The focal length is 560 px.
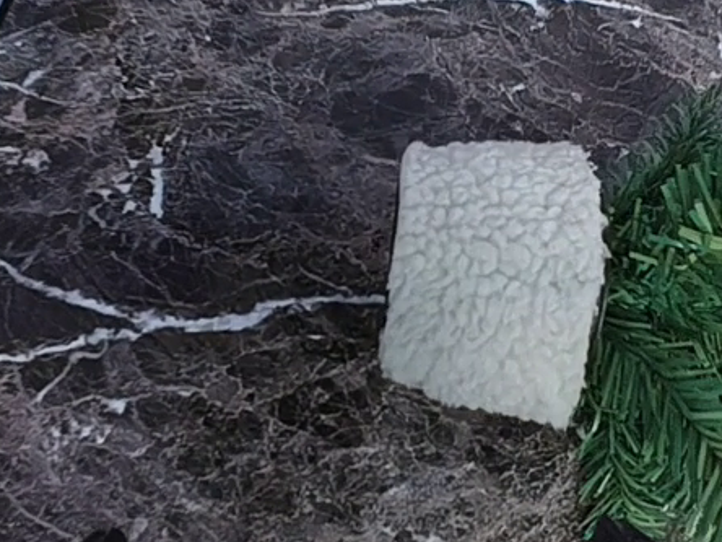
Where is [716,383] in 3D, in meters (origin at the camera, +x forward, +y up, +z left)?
(0.152, -0.036, -0.114)

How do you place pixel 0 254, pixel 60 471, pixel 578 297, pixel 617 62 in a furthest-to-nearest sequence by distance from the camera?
pixel 617 62, pixel 0 254, pixel 60 471, pixel 578 297

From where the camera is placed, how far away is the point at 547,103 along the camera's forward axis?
0.955 ft

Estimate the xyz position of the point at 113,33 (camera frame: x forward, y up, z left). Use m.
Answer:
(0.279, 0.137, 0.142)

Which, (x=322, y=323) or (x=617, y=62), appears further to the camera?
(x=617, y=62)

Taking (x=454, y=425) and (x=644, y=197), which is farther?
(x=454, y=425)

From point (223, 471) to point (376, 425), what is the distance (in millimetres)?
69

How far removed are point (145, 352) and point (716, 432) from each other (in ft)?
0.74

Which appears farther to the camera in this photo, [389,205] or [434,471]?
[389,205]

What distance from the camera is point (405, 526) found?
0.22 meters

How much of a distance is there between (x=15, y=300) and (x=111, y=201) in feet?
0.22

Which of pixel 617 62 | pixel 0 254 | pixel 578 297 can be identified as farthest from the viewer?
pixel 617 62

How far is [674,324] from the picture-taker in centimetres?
17.7

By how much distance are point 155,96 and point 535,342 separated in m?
0.22

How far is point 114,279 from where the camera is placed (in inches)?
9.48

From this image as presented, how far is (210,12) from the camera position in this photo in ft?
0.94

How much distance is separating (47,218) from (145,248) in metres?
0.06

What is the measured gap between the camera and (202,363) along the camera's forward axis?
0.23 m

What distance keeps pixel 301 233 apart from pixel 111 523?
158 millimetres

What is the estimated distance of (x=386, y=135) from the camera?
274 millimetres

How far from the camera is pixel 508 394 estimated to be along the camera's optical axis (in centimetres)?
17.3

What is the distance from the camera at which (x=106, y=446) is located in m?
0.22

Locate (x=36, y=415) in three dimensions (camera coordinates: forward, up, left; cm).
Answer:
(21.9, -6.6, 14.8)
